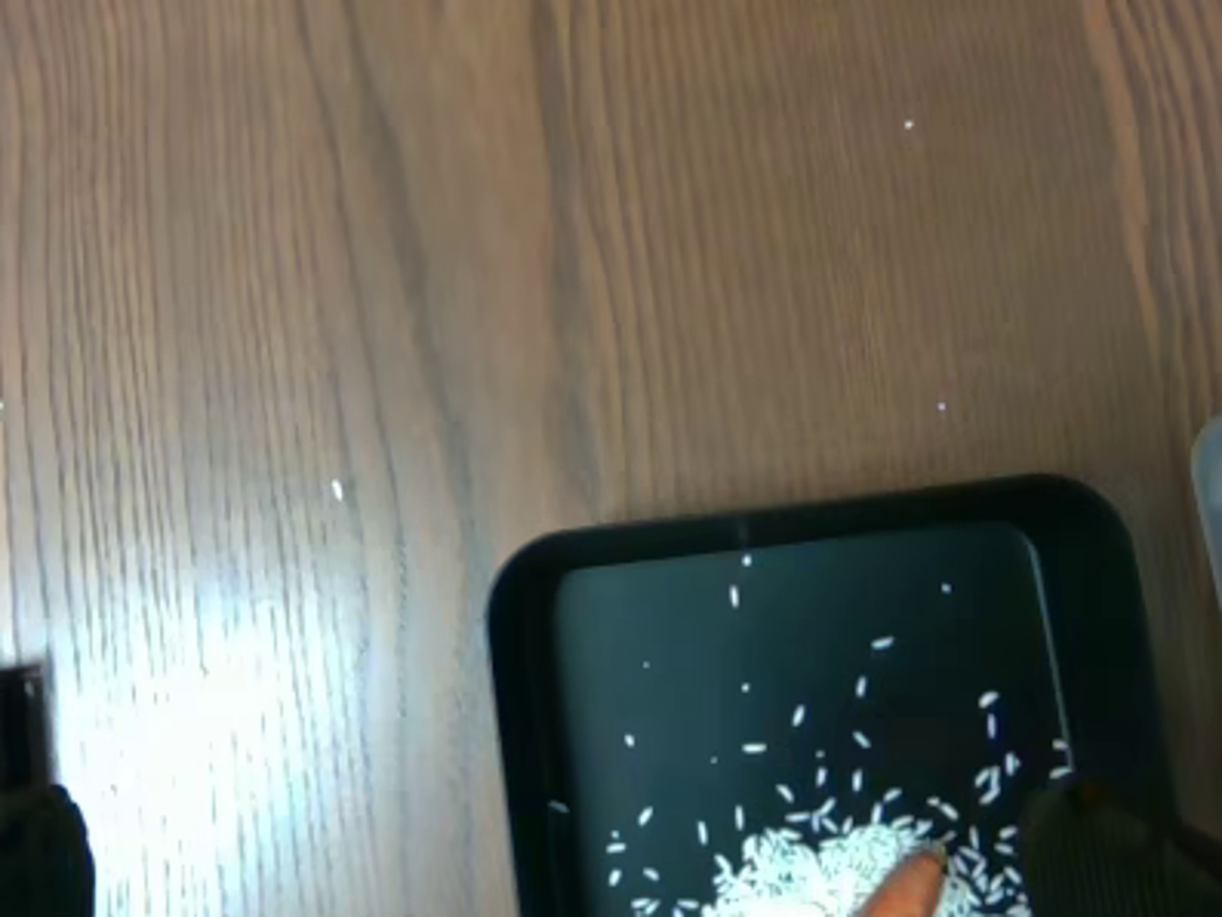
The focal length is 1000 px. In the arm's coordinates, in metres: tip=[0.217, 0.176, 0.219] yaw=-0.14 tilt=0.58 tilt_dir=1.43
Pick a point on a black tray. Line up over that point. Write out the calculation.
Black tray: pixel (983, 570)
Where the gripper would land: (549, 679)
Error right in the picture ≈ 0.139 m
Error up in the picture ≈ 0.036 m
Picture right, in the arm's axes = (cos(yaw), sin(yaw)) = (cos(-0.14), sin(-0.14)) = (0.990, -0.140)
Picture up, in the arm's axes = (-sin(yaw), cos(yaw)) = (0.140, 0.990)
Move = error right × picture right + error up × picture up = 0.139 × (0.990, -0.140) + 0.036 × (0.140, 0.990) = (0.143, 0.016) m
Target = tip + move = (0.217, 0.176) + (0.143, 0.016) = (0.360, 0.192) m
Length of the move = √(0.143² + 0.016²) = 0.144 m
Already lined up (within 0.02 m)? 0.144 ≥ 0.02, so no
